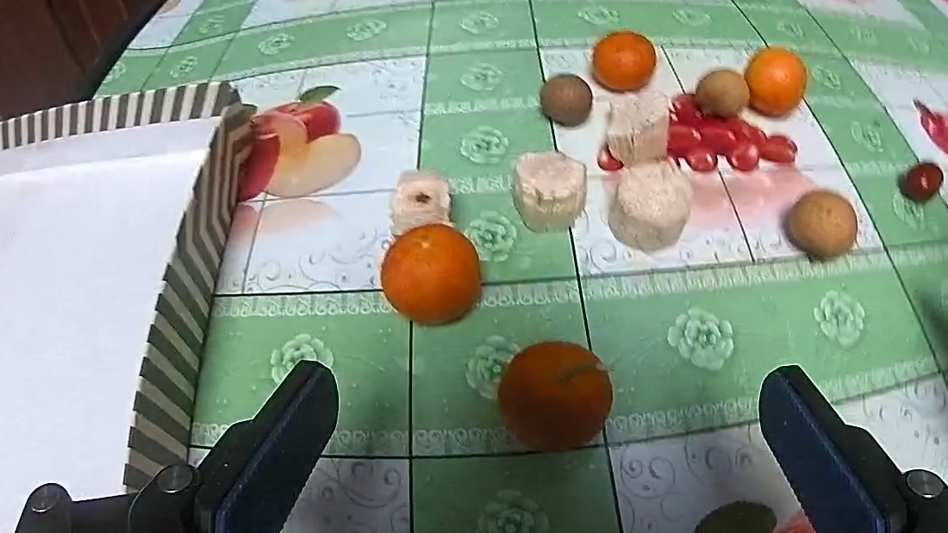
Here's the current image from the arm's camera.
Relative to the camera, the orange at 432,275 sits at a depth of 15.7cm.
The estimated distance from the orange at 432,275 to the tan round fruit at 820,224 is 13.8cm.
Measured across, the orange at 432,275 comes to 3.1cm.
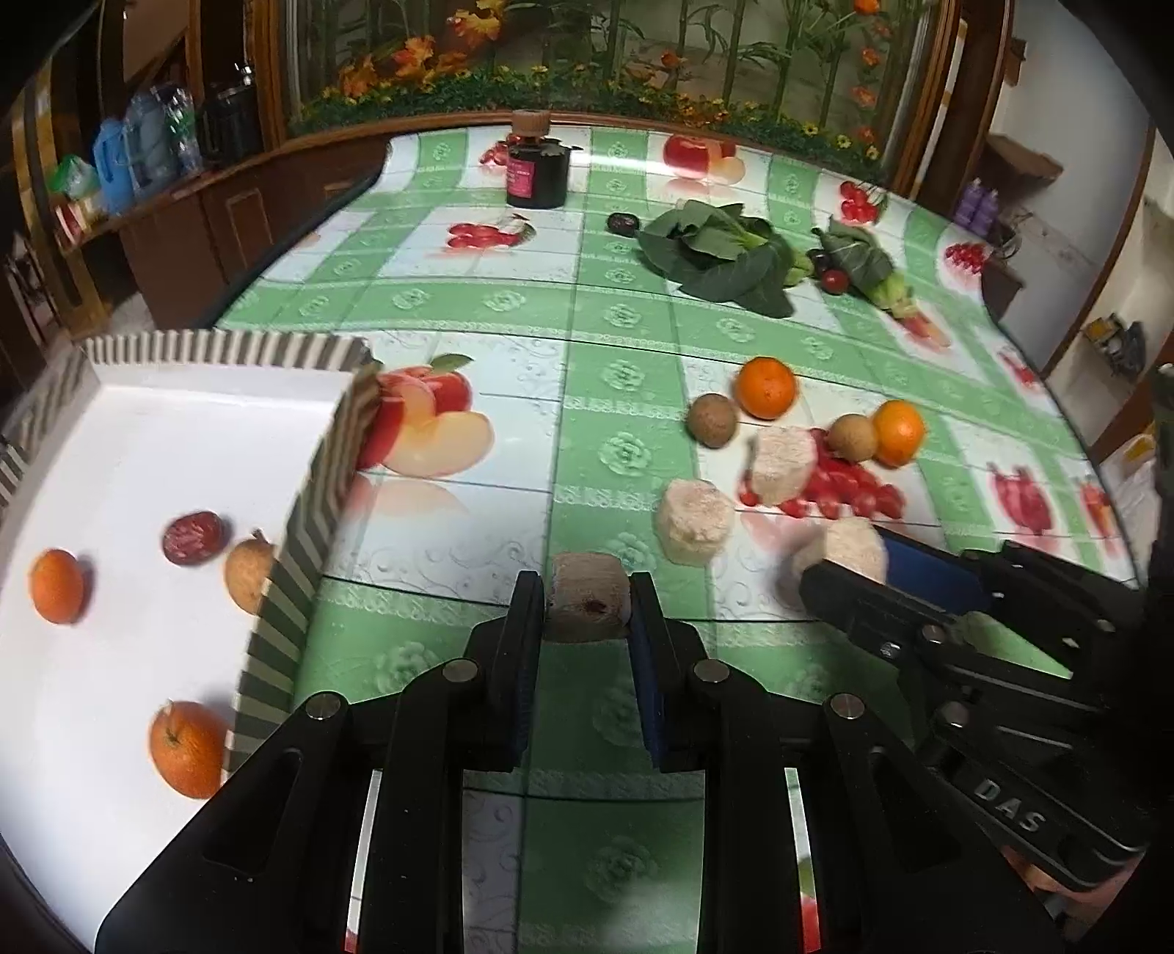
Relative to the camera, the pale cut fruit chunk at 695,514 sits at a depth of 14.8cm.
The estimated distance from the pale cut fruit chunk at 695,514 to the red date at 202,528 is 17.8cm.
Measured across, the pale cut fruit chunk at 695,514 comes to 2.7cm.
